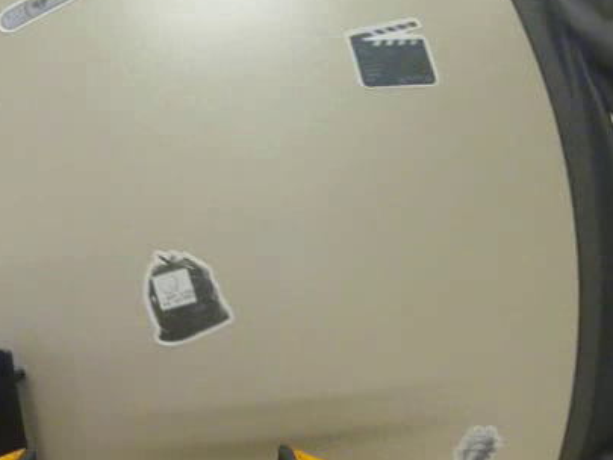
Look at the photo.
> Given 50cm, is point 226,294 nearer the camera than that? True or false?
True.
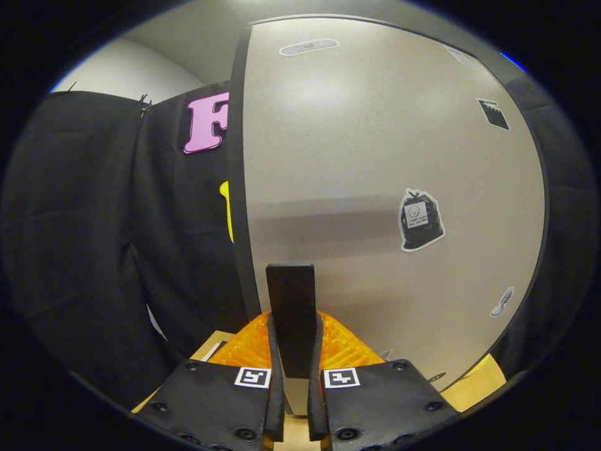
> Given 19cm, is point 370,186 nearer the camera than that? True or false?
True.
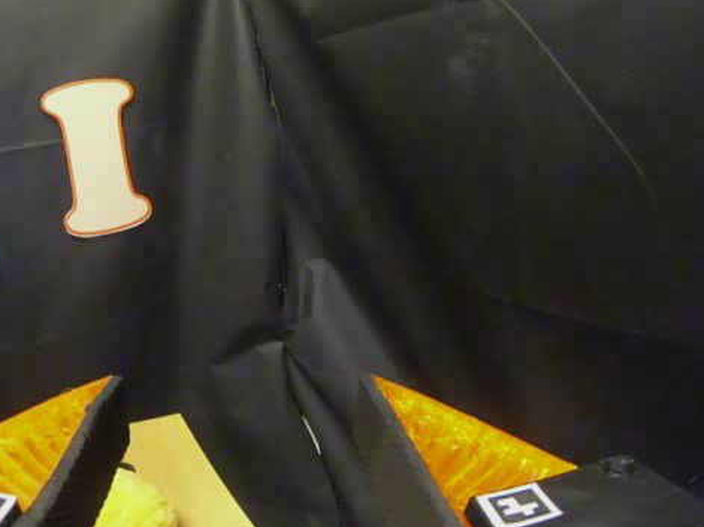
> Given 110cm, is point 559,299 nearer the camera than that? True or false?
True.
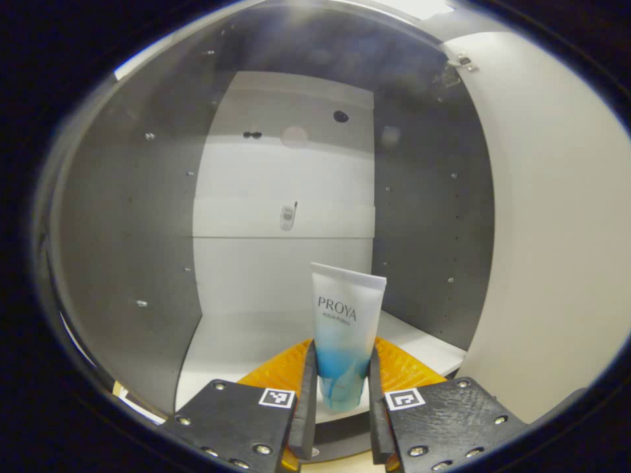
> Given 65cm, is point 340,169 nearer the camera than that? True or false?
True.
